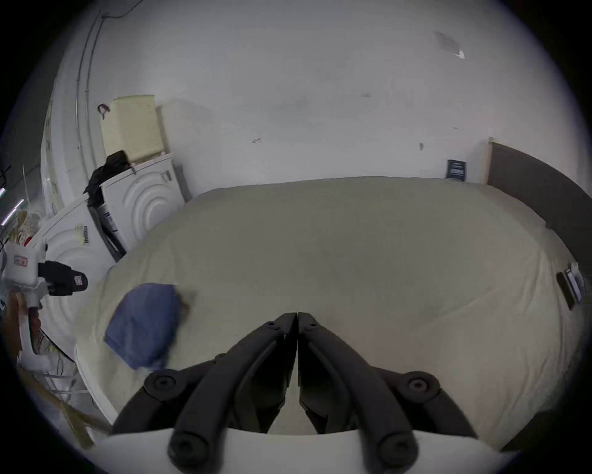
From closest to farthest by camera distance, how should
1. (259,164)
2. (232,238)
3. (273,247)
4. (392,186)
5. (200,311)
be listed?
1. (200,311)
2. (273,247)
3. (232,238)
4. (392,186)
5. (259,164)

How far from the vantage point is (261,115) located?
821 mm

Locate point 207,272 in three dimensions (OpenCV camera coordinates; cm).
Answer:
(-20.6, 8.3, 37.1)

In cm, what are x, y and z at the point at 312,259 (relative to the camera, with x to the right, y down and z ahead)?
(3.4, 4.7, 36.6)

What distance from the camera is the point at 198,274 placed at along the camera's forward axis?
36.9 centimetres

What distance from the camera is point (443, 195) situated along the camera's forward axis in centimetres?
56.2

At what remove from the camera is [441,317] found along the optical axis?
198 millimetres

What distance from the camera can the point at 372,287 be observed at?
28.1 centimetres

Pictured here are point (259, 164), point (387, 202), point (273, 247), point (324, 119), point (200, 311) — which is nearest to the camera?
point (200, 311)

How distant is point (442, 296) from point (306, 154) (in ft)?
3.025

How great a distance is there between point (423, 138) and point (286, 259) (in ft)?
3.441

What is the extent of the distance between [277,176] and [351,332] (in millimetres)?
964

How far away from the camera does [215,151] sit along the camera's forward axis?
968 millimetres

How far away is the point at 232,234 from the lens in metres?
0.510

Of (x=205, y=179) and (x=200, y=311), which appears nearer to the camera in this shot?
(x=200, y=311)

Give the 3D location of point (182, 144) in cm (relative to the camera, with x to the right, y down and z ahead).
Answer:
(-79.7, -65.1, 94.6)

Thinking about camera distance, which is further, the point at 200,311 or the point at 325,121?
the point at 325,121

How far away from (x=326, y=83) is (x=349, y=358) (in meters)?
1.063

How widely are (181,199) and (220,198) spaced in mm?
427

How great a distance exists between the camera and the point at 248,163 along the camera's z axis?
0.993 m

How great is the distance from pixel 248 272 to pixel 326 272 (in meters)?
0.161

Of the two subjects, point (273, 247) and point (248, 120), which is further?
point (248, 120)

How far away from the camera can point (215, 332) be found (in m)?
0.243
